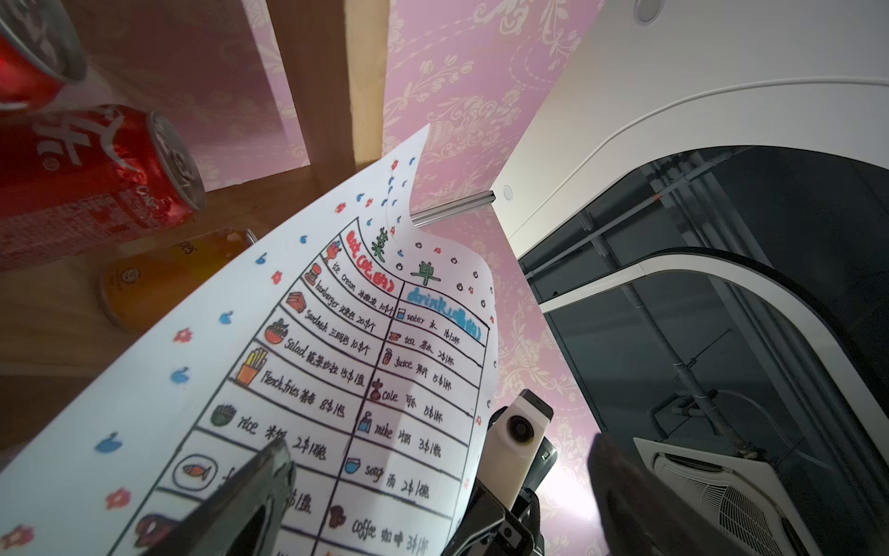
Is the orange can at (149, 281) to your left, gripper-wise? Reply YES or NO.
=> YES
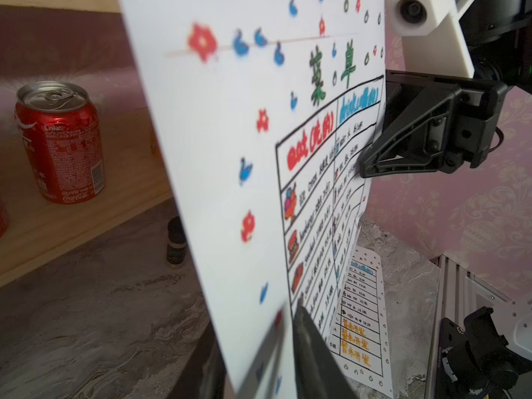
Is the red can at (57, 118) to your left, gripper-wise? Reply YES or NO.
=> YES
